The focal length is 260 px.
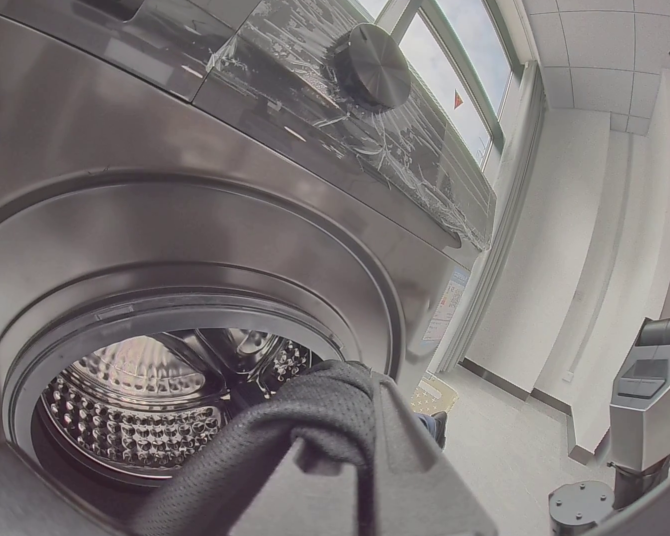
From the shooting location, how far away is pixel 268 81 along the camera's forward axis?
112 mm

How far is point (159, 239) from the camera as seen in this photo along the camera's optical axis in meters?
0.126

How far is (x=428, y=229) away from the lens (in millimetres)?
240

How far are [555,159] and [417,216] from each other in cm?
257.6

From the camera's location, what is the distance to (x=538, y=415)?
1.511 metres

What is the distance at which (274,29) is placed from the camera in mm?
99

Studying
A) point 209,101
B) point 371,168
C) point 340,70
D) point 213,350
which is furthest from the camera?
point 213,350

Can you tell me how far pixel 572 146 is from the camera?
62.98 inches

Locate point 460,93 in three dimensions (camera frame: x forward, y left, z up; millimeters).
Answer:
(1274, -771, 1080)

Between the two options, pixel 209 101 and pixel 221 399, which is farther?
pixel 221 399

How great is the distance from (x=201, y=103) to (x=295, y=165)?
2.43 inches

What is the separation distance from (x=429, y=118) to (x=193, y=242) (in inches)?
8.17

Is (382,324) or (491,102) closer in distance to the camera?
(382,324)

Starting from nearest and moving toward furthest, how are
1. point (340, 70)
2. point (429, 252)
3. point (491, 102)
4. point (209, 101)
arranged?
point (209, 101) → point (340, 70) → point (429, 252) → point (491, 102)

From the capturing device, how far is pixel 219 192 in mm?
132

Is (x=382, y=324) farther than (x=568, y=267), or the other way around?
(x=568, y=267)

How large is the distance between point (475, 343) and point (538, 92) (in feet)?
7.677

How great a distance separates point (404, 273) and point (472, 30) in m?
1.908

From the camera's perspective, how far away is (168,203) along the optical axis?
12.0 centimetres

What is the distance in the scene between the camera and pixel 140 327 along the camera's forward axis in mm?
128

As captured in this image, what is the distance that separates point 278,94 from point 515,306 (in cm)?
241.3

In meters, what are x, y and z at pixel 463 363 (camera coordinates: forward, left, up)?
(2.151, -1.147, -0.900)

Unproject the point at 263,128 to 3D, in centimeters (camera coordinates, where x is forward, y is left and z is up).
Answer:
(12.5, 3.9, 7.3)
